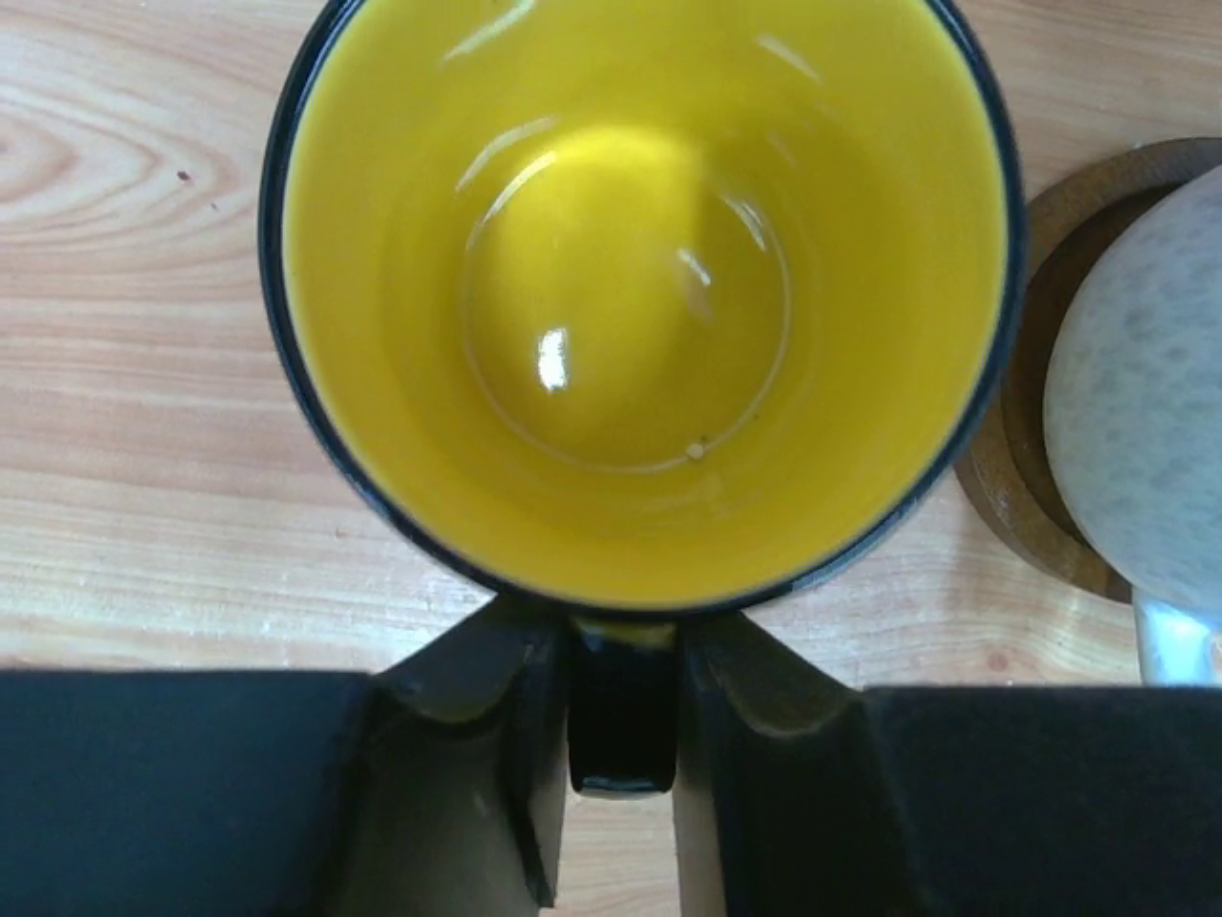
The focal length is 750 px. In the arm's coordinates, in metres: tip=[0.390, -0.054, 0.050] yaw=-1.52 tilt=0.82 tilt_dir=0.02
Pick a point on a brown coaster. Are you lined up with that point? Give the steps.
Brown coaster: pixel (1083, 211)
Spot straight below the gripper: (618, 558)
Gap right in the image ~ 0.106 m
Gap up in the image ~ 0.078 m
Image right, in the arm's axes = (cos(yaw), sin(yaw)) = (cos(-1.52), sin(-1.52)) = (0.051, -0.999)
Image up, in the arm's axes = (-sin(yaw), cos(yaw)) = (0.999, 0.051)
Move = gap right * image right + gap up * image up = 0.106 * (0.051, -0.999) + 0.078 * (0.999, 0.051) = (0.083, -0.102) m
Goal = tip + move = (0.390, -0.054) + (0.083, -0.102) = (0.473, -0.156) m
Distance to move = sqrt(0.083**2 + (-0.102)**2) = 0.132 m
Lined up (within 0.02 m)? 0.132 >= 0.02, so no
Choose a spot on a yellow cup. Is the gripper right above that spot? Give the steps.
Yellow cup: pixel (642, 281)
Spot straight below the gripper: (618, 558)
Gap right in the image ~ 0.004 m
Gap up in the image ~ 0.054 m
Image right, in the arm's axes = (cos(yaw), sin(yaw)) = (cos(-1.52), sin(-1.52)) = (0.051, -0.999)
Image up, in the arm's axes = (-sin(yaw), cos(yaw)) = (0.999, 0.051)
Move = gap right * image right + gap up * image up = 0.004 * (0.051, -0.999) + 0.054 * (0.999, 0.051) = (0.054, -0.001) m
Goal = tip + move = (0.390, -0.054) + (0.054, -0.001) = (0.444, -0.055) m
Distance to move = sqrt(0.054**2 + (-0.001)**2) = 0.054 m
Lined up (within 0.02 m)? 0.054 >= 0.02, so no
